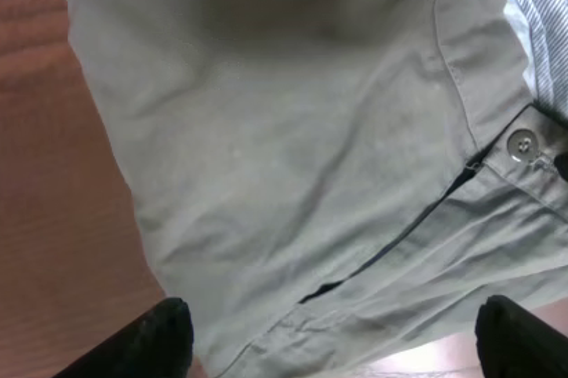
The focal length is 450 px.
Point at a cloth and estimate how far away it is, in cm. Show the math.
Position in the image: (297, 48)
Edge pixels: (122, 172), (515, 35)
Size in pixels = √((515 − 122)² + (172 − 35)²) = 416 px
Physical size ≈ 18.4 cm
Distance = focal length × physical size ÷ size in pixels = 450 × 18.4 ÷ 416 = 19.9 cm
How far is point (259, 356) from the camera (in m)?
0.230
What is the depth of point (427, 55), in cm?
19.1
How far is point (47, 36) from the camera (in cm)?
23.5
